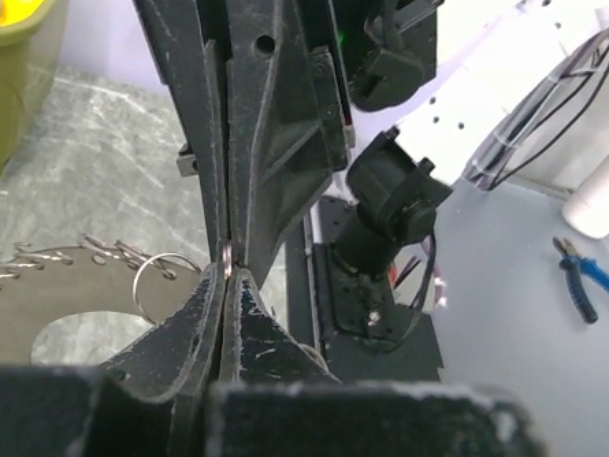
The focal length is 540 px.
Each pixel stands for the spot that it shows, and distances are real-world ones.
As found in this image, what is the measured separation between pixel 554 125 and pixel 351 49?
60.6cm

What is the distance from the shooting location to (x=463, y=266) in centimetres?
67.2

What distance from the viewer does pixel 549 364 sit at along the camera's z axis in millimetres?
598

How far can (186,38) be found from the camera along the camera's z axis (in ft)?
0.580

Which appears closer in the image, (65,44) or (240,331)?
(240,331)

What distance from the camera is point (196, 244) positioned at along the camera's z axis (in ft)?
1.709

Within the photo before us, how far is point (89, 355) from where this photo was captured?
39.2 cm

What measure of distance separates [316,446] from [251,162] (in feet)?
0.461

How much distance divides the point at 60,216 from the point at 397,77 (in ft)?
1.092

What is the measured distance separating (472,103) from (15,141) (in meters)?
0.404

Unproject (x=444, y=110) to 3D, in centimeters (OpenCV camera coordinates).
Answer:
(11.8, -10.1, 46.8)

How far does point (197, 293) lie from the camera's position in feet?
0.387

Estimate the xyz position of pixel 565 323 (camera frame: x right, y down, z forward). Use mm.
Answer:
(308, 112, 666)

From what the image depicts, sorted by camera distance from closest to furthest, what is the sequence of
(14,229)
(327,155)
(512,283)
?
(327,155) < (14,229) < (512,283)

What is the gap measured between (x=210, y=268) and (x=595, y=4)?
1.319ft

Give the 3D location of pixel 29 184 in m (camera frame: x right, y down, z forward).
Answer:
(-0.263, -0.043, 0.489)

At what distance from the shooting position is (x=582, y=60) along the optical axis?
72.5cm

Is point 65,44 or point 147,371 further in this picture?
point 65,44

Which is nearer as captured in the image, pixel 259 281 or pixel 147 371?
pixel 147 371

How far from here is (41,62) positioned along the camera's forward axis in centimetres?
46.5

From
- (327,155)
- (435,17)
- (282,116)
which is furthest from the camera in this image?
(435,17)

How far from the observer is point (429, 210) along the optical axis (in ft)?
1.588

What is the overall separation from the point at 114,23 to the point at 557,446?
689 mm
